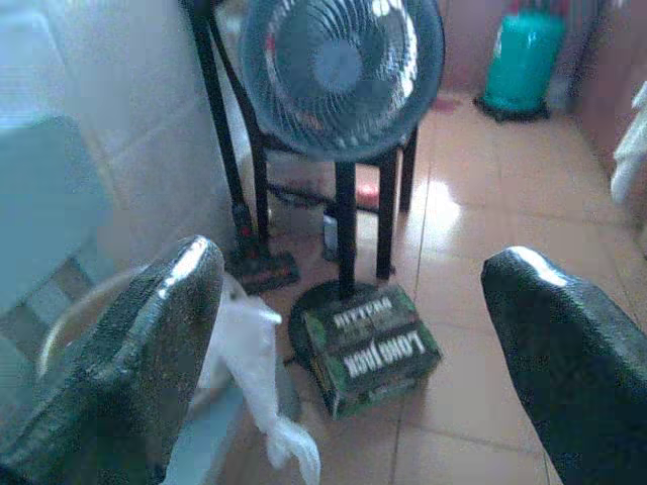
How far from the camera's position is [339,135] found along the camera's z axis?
1.728 feet

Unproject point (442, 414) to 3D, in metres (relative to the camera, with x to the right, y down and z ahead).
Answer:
(0.236, 0.362, 0.835)

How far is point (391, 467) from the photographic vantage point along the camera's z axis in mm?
765

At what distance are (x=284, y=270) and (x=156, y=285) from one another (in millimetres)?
1006

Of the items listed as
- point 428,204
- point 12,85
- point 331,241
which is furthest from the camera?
point 428,204

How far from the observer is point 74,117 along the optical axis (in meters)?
0.60

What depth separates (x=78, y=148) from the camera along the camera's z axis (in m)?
0.58

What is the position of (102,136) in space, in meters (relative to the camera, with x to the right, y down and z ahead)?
(-0.365, -0.164, 0.663)

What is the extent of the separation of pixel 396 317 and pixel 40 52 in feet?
2.38

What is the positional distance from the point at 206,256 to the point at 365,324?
29.89 inches

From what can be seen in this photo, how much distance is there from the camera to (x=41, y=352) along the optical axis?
0.53 meters

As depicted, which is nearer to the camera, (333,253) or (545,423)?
(545,423)

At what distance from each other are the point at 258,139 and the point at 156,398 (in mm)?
957

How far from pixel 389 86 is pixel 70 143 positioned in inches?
17.39

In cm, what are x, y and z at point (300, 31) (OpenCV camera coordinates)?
(-3.0, -23.9, 47.5)

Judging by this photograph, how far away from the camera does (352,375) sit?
76.0cm

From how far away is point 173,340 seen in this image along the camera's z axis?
73 mm

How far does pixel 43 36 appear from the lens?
54.4cm

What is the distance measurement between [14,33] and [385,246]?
80.5 centimetres

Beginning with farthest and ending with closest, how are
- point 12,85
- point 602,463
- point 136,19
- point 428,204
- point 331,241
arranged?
1. point 428,204
2. point 331,241
3. point 136,19
4. point 12,85
5. point 602,463

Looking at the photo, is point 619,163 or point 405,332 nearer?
point 405,332

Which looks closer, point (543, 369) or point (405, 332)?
point (543, 369)

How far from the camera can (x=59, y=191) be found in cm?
55.6
